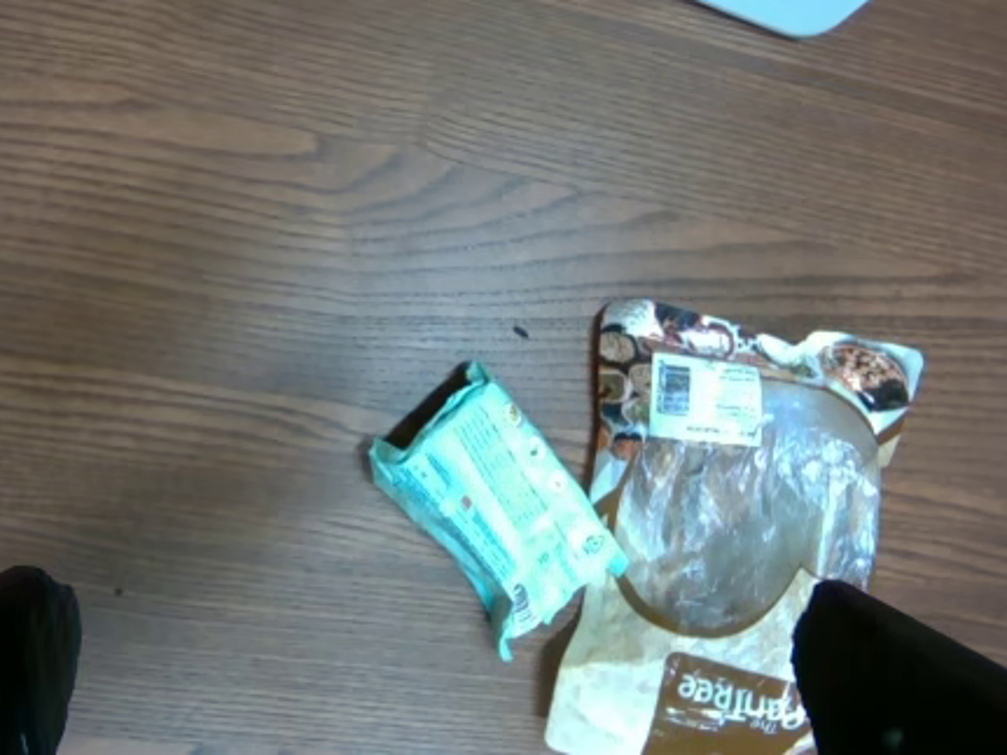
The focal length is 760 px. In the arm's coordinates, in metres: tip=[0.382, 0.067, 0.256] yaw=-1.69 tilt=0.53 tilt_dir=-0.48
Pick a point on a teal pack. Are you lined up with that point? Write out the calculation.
Teal pack: at (477, 480)
Spot straight below the gripper: (314, 437)
Error right in the image ≈ 0.070 m
Error up in the image ≈ -0.017 m
Image right, in the arm's axes = (cos(yaw), sin(yaw)) = (cos(-1.69), sin(-1.69)) = (-0.119, -0.993)
Image up, in the arm's axes = (-sin(yaw), cos(yaw)) = (0.993, -0.119)
Move = error right * image right + error up * image up = 0.070 * (-0.119, -0.993) + (-0.017) * (0.993, -0.119) = (-0.025, -0.067) m
Target = tip + move = (0.382, 0.067) + (-0.025, -0.067) = (0.357, 0.000) m
Distance to move = sqrt((-0.025)^2 + (-0.067)^2) = 0.072 m
Lined up (within 0.02 m)? 0.072 >= 0.02, so no
